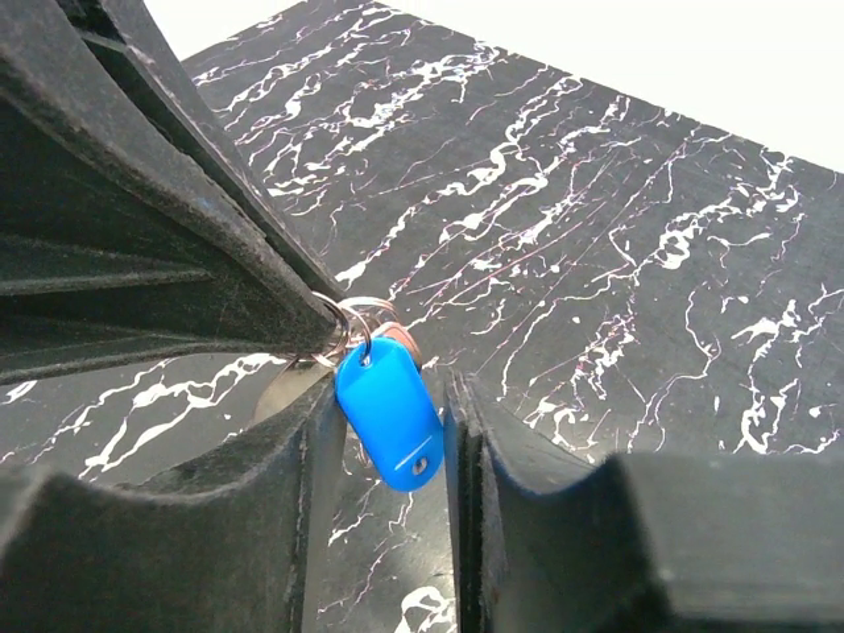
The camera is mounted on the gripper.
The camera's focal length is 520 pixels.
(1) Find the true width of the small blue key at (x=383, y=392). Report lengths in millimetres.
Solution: About 21 mm.
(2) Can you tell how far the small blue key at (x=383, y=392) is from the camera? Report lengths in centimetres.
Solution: About 12.9 cm.
